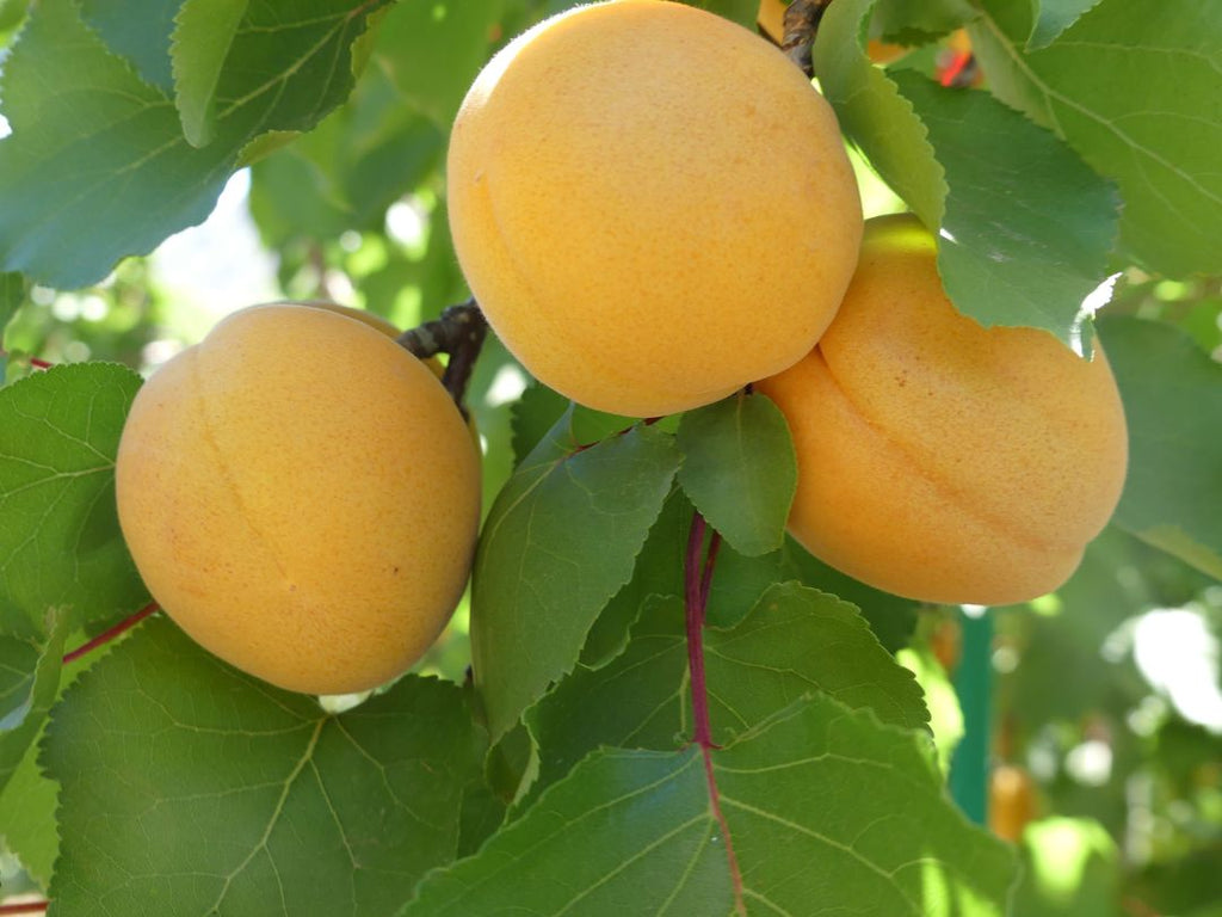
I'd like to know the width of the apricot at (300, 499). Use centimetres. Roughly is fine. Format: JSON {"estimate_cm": 5}
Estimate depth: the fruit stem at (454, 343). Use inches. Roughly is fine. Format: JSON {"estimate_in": 12}
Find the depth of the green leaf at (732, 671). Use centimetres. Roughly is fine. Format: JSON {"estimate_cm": 27}
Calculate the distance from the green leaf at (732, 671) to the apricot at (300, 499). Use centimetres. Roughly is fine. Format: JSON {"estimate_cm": 6}
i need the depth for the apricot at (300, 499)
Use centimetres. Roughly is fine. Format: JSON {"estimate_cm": 26}
